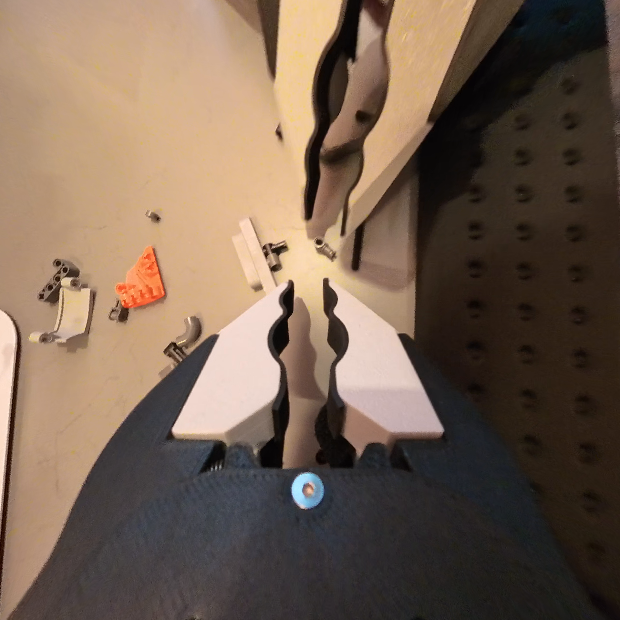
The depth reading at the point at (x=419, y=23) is 8.7 centimeters.
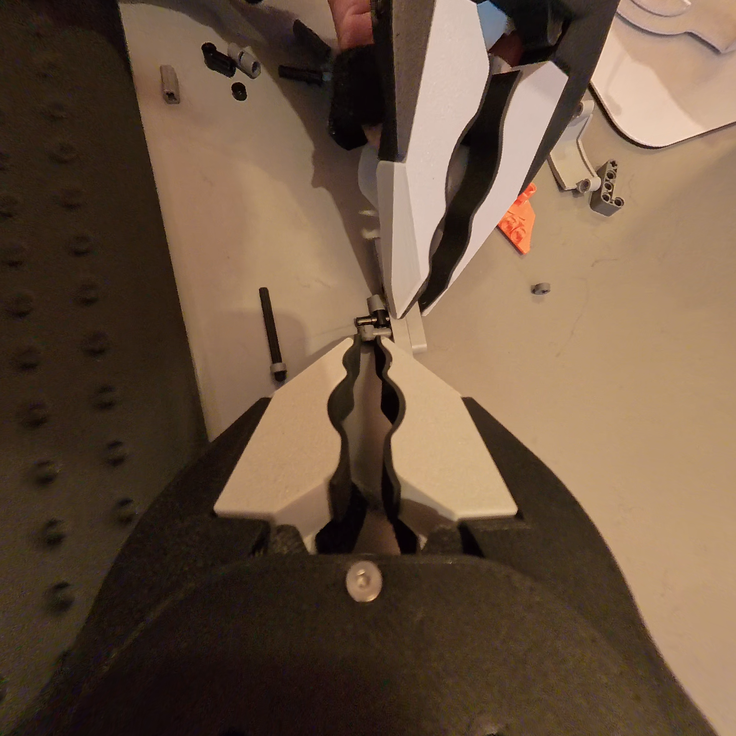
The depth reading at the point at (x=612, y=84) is 20.3 centimeters.
